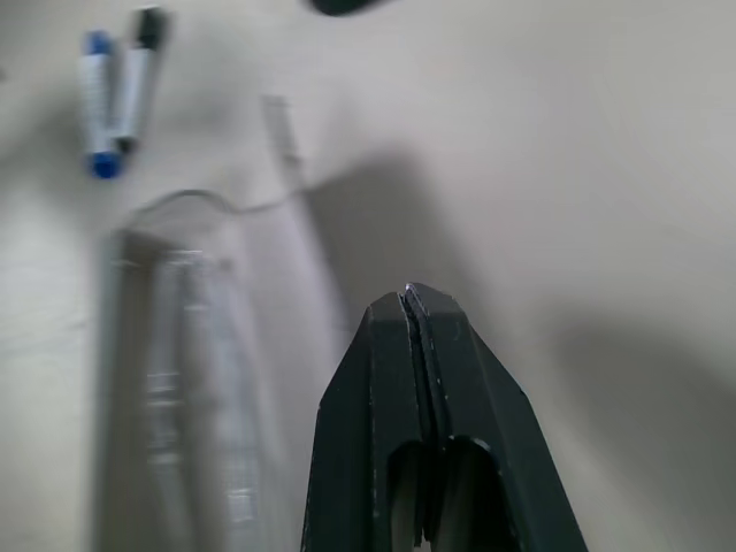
Q: What depth would a depth sensor at the camera report for point x=369, y=408 (cm)?
A: 6 centimetres
Q: Which has the larger distance to the camera, point x=235, y=374 or point x=322, y=418?
A: Point x=235, y=374
Q: is point x=391, y=344 behind point x=185, y=469 depth-wise
Reply YES or NO.
A: NO
Q: Please report the distance between the lens and point x=246, y=342. [cm]
A: 15 centimetres
Q: Looking at this photo, what's the depth of point x=173, y=286 (cm)?
A: 17 centimetres
